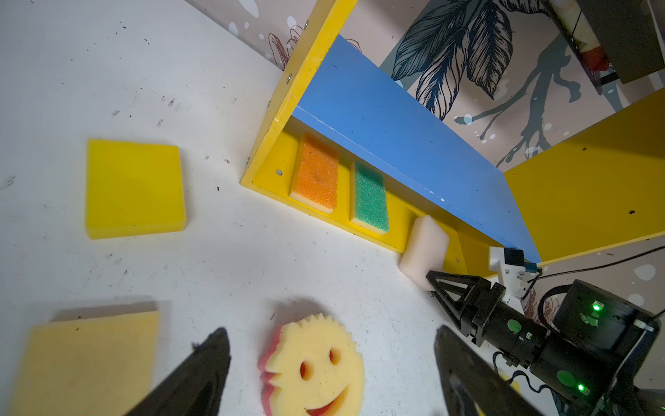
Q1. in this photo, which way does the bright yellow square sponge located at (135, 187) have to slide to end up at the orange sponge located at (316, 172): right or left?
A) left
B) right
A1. B) right

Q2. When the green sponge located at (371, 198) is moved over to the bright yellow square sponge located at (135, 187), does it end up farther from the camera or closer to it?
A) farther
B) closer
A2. B) closer

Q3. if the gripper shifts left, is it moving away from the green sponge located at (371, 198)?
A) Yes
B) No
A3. A) Yes

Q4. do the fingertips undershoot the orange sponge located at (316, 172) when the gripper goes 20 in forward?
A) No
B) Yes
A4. A) No

